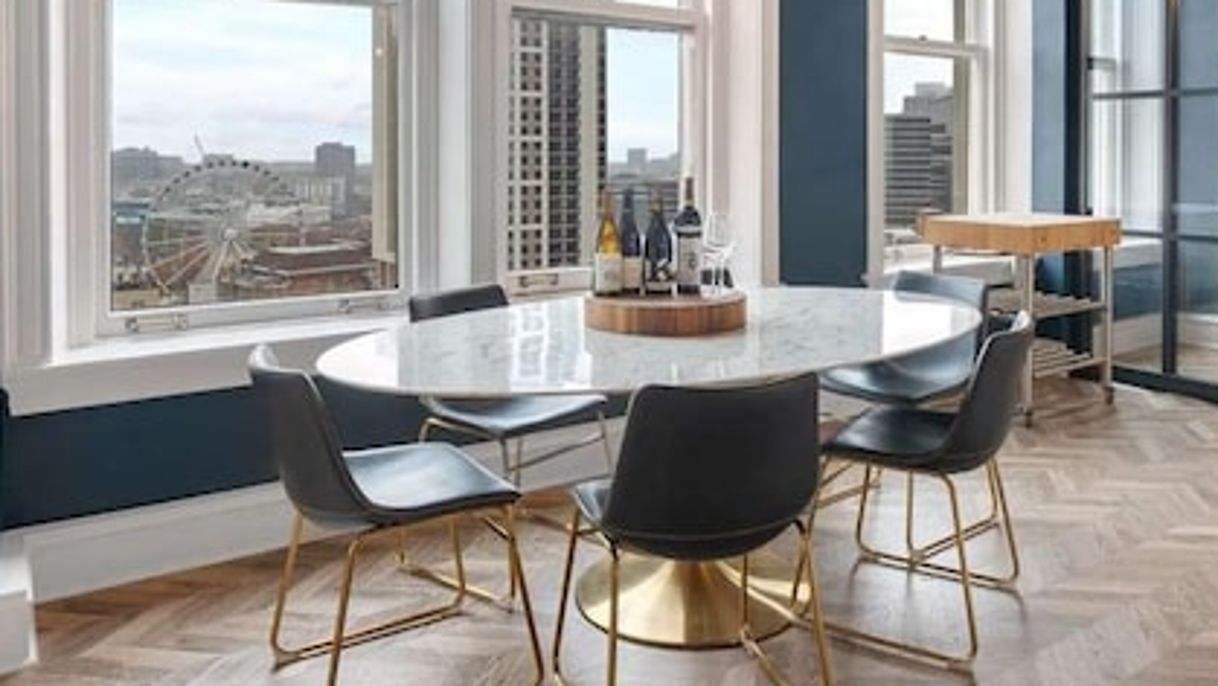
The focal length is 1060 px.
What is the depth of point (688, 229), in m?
2.768
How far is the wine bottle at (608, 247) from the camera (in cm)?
274.8
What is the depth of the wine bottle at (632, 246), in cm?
278.9
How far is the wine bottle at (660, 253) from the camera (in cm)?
291.1
